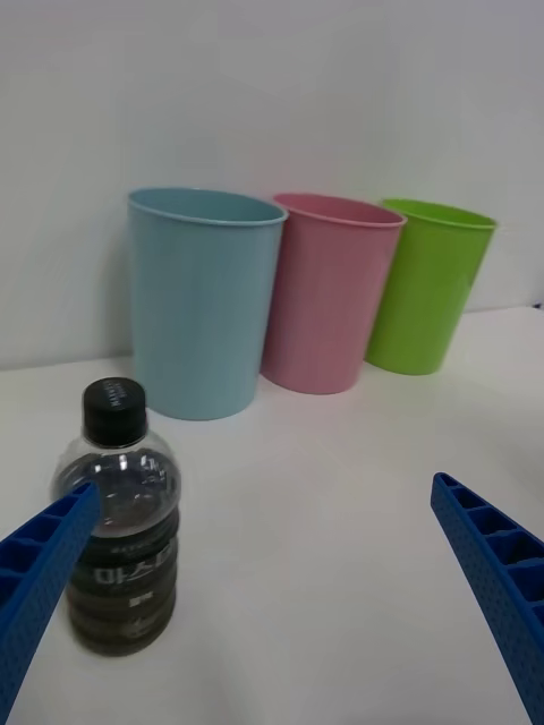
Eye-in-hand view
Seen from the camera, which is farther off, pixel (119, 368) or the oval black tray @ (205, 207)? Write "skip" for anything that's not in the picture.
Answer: skip
Give me the range from the camera to the bottle @ (119, 532). I need it in cm. Number only. Write "skip" for anything that's not in the picture.
Answer: 22.1
